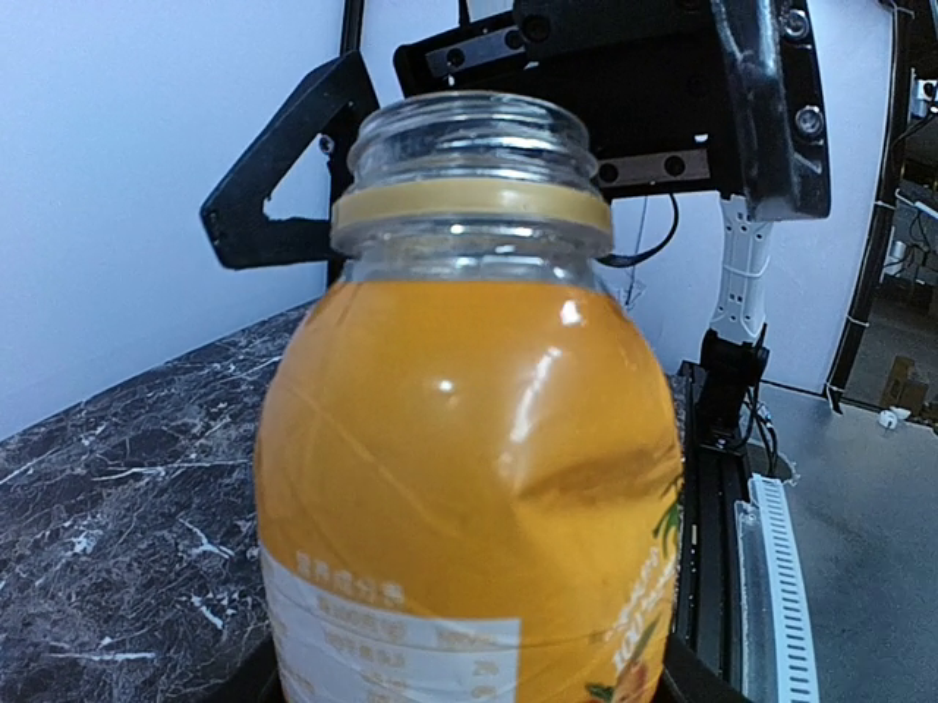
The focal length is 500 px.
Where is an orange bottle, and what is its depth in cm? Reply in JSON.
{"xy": [471, 453], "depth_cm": 4.6}
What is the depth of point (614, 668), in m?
0.051
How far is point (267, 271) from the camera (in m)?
0.873
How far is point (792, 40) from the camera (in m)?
0.078
